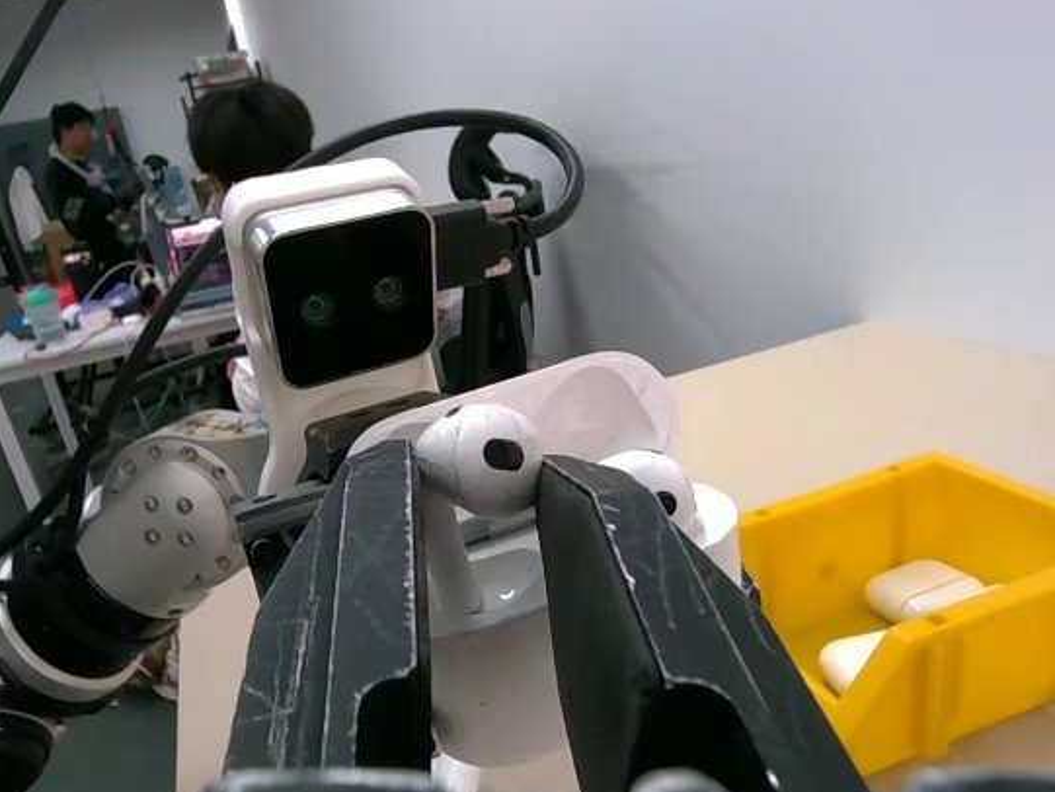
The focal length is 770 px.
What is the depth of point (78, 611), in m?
0.280
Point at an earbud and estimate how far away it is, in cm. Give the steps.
Pixel: (652, 465)
Endpoints: (624, 451), (695, 508)
Apparent size = √((695 - 624)² + (508 - 451)²) = 91 px
Real size ≈ 1.4 cm
Distance = focal length · real size / apparent size = 770 · 1.4 / 91 = 11.8 cm
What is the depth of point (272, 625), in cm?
6.4
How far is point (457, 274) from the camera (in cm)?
20.1
